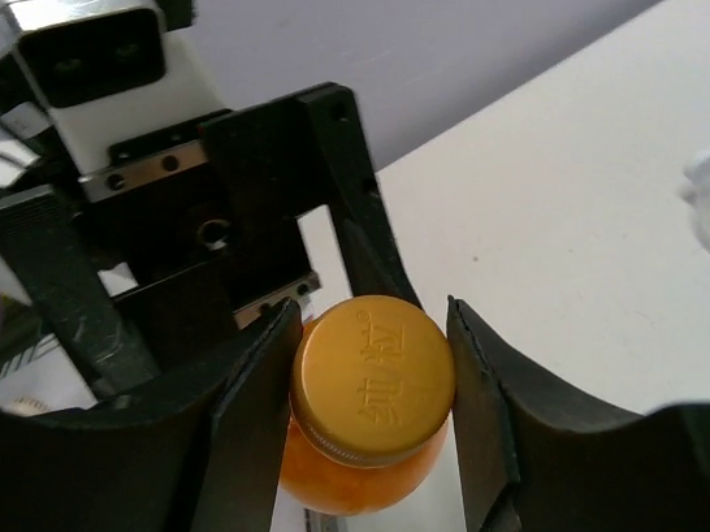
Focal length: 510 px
I'm curious how wide the orange bottle is. Use millimetres. No need to be exact. Just the number. Answer: 38
Estimate the distance from the camera to the orange bottle. Use millimetres. No need to be exact. Just the number. Answer: 122
